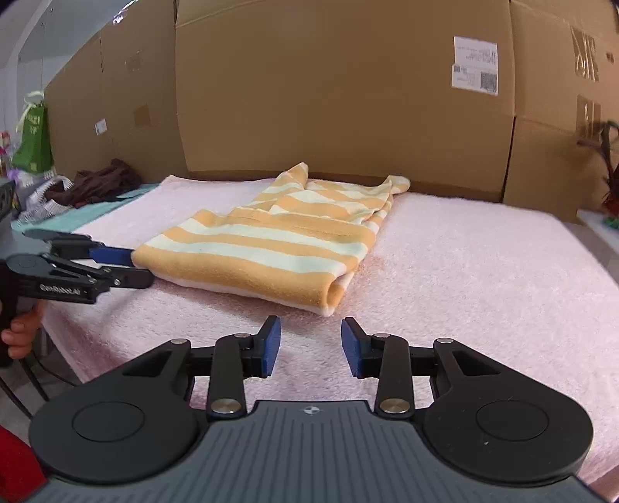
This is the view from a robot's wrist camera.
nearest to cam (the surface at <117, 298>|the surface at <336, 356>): surface at <336, 356>
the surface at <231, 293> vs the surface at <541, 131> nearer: surface at <231, 293>
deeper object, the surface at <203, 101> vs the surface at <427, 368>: surface at <203, 101>
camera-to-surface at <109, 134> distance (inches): 26.7
